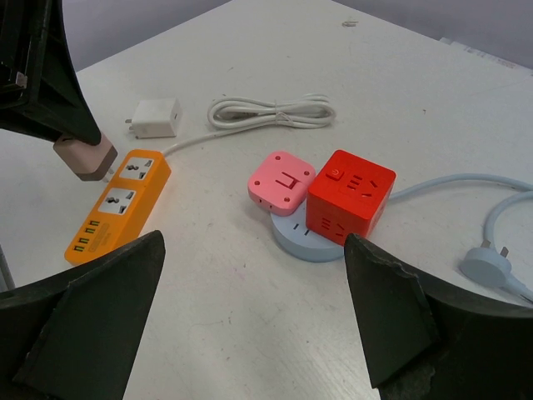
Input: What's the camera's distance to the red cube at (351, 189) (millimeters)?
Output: 275 mm.
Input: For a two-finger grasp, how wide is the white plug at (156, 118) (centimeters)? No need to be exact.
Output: About 8 cm.
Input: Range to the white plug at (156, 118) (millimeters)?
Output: 446 mm from the camera.
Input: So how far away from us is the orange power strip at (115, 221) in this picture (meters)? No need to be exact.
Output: Somewhere near 0.35 m.
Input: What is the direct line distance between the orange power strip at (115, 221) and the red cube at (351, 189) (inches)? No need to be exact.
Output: Straight line: 10 in.
